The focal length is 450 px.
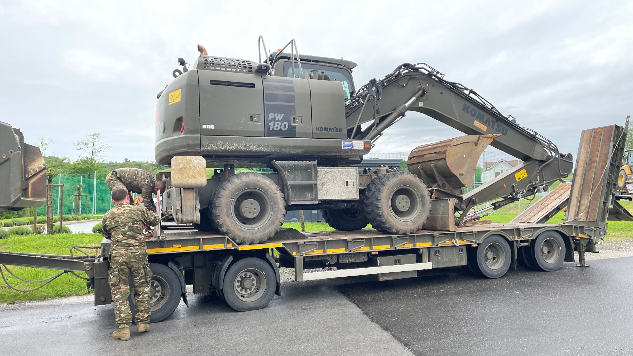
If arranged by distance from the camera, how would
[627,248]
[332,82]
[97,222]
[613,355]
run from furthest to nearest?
[97,222]
[627,248]
[332,82]
[613,355]

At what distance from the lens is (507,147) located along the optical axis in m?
10.2

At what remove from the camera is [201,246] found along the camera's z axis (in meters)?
6.57

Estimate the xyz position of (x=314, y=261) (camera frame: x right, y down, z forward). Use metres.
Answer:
(-0.03, 1.47, 8.02)

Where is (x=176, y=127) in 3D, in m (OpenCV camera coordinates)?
(-2.19, -0.79, 7.13)

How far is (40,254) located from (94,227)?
10861 mm

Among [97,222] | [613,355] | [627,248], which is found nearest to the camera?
[613,355]

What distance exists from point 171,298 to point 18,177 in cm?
249

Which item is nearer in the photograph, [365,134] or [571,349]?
[571,349]

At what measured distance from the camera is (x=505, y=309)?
6.71m

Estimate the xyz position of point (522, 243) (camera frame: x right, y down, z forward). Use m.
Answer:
(4.39, 1.39, 9.68)

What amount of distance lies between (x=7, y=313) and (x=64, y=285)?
1595mm

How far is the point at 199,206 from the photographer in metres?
6.84

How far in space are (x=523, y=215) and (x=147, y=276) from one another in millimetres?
9624

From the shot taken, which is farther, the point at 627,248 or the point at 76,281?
the point at 627,248

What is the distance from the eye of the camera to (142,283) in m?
5.92

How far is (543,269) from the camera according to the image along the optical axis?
9.73m

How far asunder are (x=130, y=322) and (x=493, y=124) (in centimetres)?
813

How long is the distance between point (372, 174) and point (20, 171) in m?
5.69

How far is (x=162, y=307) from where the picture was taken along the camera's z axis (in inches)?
252

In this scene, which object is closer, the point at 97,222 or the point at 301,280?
the point at 301,280

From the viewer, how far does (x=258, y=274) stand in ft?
23.3

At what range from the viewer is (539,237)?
32.0 feet
